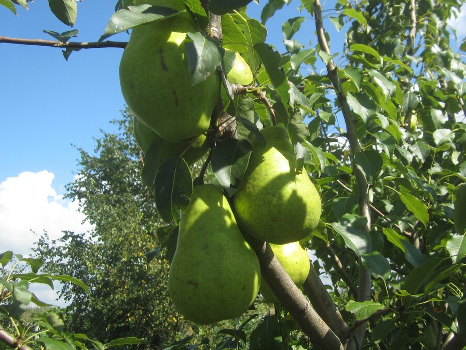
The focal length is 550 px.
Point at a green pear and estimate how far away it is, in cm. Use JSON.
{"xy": [211, 261], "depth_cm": 38.3}
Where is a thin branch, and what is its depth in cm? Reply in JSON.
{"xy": [324, 304], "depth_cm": 52.1}
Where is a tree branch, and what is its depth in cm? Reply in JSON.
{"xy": [295, 300], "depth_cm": 43.3}
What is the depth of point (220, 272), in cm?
37.9
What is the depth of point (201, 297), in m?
0.375
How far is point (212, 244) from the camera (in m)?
0.392
